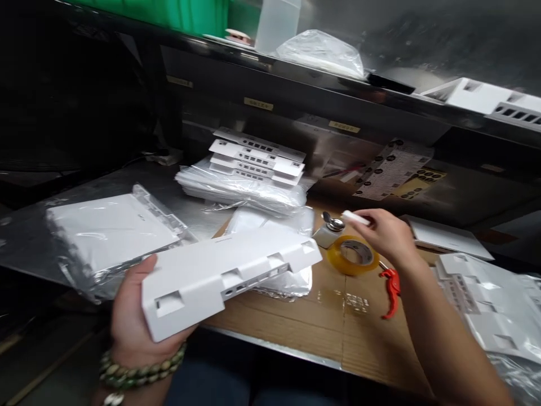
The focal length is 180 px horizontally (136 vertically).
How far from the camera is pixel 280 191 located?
43.6 cm

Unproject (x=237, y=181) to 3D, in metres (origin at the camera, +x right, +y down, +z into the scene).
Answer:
(-0.078, -0.070, 0.441)

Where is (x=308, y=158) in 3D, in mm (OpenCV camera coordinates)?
(133, -206, 606)

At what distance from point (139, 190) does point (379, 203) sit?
2.310ft

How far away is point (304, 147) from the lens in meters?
0.570

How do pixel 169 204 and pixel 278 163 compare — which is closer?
pixel 278 163

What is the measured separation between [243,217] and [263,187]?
0.400ft

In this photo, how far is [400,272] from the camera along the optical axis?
0.808 ft

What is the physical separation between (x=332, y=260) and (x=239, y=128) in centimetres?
57.5

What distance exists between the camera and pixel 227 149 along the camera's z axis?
436 mm

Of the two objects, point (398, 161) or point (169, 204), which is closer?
point (398, 161)

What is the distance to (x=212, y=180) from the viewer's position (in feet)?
1.450

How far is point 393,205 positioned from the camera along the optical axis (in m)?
0.558

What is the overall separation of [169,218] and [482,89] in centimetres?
60.3

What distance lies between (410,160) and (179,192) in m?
0.628

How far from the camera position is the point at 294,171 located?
0.412m

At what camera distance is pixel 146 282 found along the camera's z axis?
0.681ft

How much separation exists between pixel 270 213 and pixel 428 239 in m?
0.465

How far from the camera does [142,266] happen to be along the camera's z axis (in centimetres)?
21.9

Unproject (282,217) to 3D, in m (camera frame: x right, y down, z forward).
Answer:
(0.035, 0.052, 0.477)
